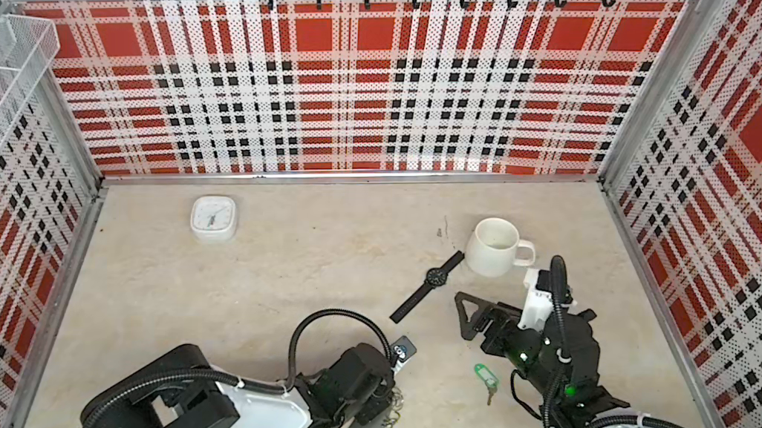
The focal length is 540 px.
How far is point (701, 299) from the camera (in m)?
0.98
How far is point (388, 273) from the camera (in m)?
1.09
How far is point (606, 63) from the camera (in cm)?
106.9
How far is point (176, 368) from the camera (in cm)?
51.4
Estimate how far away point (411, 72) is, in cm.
109.8
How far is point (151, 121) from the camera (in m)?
1.18
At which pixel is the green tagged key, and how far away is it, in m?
(487, 377), 0.931 m
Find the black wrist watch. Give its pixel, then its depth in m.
(435, 277), 1.065 m
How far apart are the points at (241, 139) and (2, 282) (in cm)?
55.6
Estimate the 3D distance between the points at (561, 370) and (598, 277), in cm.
49.3
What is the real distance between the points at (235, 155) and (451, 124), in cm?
50.2
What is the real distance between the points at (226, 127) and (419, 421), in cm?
72.7
